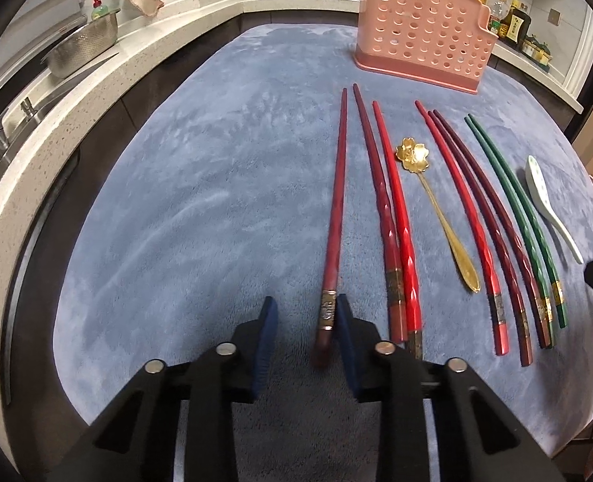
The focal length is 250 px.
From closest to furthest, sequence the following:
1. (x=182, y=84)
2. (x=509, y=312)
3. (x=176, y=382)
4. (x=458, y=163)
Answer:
(x=176, y=382) → (x=509, y=312) → (x=458, y=163) → (x=182, y=84)

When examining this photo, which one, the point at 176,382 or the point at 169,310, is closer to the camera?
the point at 176,382

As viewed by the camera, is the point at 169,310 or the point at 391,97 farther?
the point at 391,97

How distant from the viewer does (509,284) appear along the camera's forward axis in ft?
0.38

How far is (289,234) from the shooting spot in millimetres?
141

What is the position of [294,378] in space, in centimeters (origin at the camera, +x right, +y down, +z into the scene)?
(-0.1, 6.7, 10.7)

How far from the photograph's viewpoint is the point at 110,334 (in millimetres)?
116

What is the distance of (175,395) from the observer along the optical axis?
0.205 feet

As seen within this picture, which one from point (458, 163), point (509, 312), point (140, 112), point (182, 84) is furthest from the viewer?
point (140, 112)

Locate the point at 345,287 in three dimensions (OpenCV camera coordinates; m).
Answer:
(0.026, 0.024, 0.126)

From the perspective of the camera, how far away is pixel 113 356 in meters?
0.11

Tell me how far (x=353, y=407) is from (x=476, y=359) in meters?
0.08

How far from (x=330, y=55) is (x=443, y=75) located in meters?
0.15

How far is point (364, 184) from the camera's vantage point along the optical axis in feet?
0.51

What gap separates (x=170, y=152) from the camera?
0.598 feet

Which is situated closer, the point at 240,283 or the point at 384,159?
the point at 240,283

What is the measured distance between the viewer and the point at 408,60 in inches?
8.41

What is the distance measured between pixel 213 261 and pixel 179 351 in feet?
0.18

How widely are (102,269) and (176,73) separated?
37.2 cm

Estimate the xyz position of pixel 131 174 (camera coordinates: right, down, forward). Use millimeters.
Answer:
(-146, -58, 175)

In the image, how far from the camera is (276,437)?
92 mm

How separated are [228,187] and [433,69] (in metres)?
0.29

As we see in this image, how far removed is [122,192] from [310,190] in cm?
15.8
